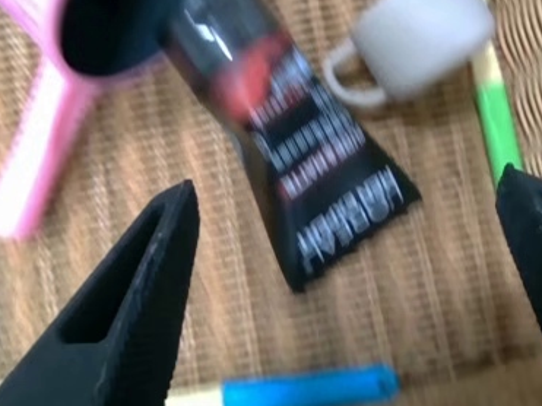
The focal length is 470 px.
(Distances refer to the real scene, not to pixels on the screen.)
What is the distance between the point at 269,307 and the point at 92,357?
154 millimetres

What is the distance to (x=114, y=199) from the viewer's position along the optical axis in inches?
8.96

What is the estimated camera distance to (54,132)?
0.20m

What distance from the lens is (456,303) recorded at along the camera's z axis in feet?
0.75

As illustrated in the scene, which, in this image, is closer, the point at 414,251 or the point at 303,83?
the point at 303,83

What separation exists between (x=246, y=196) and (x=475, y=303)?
0.413 feet

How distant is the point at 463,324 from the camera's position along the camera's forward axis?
0.745 feet

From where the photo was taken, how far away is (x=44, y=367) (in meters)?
0.07

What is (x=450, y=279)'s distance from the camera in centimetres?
23.0

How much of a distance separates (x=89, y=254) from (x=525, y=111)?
0.716 feet

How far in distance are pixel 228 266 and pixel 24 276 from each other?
3.63 inches

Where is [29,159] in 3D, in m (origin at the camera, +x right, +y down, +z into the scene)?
(-0.100, -0.018, 0.205)

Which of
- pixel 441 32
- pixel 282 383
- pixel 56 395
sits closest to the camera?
pixel 56 395

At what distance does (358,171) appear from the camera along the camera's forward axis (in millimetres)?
195

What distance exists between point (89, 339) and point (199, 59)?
137 mm

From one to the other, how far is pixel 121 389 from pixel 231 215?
15.5 centimetres

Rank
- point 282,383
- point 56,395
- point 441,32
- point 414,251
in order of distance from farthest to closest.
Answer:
point 414,251, point 282,383, point 441,32, point 56,395

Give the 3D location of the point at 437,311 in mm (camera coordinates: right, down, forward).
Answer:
(83, 54, 228)

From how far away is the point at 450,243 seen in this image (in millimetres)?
232

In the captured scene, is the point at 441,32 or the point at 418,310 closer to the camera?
the point at 441,32

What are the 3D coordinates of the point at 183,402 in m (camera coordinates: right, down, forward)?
(-0.038, 0.087, 0.209)

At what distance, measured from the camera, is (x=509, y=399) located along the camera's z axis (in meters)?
0.19

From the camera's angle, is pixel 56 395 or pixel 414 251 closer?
pixel 56 395
